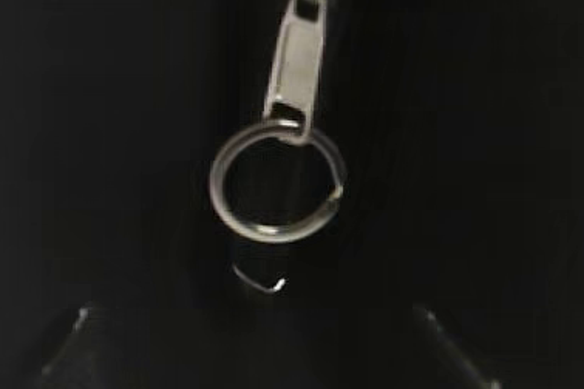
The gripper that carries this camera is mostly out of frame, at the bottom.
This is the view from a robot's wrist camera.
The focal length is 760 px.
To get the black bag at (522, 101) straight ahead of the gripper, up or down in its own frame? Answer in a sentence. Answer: It's up in the gripper's frame.
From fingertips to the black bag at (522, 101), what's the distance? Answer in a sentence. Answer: It measures 60 millimeters.
